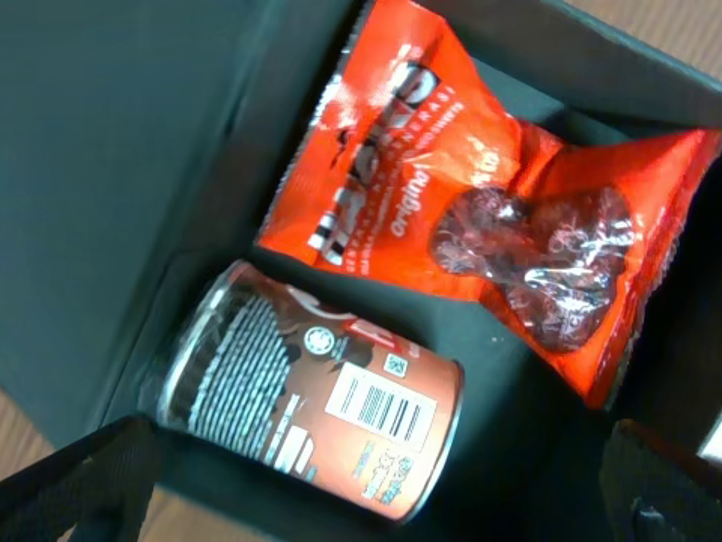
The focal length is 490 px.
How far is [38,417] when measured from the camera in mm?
171

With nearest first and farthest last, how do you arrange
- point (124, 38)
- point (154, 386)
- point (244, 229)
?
point (124, 38)
point (154, 386)
point (244, 229)

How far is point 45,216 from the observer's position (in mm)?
162

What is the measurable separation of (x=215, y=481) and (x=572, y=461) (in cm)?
15.8

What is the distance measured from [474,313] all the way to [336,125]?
110 millimetres

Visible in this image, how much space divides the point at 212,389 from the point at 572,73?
0.175 meters

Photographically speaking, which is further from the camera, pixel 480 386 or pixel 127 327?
pixel 480 386

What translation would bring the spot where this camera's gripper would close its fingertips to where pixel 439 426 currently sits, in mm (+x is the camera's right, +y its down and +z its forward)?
(26, 22, 77)

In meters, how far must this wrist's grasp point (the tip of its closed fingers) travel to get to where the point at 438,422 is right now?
0.084

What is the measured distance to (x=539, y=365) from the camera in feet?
0.772

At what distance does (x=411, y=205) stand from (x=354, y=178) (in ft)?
0.091

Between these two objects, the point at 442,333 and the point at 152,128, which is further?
the point at 442,333

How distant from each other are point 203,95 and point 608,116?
0.163m

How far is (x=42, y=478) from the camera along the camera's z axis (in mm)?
70

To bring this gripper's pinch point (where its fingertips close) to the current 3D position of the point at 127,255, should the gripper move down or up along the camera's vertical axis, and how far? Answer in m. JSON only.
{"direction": "up", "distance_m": 0.039}

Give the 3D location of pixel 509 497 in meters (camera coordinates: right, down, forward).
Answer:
(0.076, 0.115, 0.246)

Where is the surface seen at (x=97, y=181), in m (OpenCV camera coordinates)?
(-0.085, -0.029, 0.158)

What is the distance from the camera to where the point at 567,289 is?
0.578 feet

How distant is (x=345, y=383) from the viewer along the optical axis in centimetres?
17.2

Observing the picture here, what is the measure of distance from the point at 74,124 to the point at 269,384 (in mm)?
106

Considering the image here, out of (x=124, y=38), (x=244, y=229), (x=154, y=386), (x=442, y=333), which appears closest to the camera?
(x=124, y=38)

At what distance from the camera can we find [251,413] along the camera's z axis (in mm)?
172

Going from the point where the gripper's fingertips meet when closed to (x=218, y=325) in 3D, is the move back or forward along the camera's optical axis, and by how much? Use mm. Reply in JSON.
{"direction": "forward", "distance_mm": 80}

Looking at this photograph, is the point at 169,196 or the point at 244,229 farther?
the point at 244,229

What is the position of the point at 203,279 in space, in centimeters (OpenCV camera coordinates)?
(-6.2, 0.3, 19.5)

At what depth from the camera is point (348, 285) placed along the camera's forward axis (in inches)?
9.23

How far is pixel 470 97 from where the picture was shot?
0.601 feet
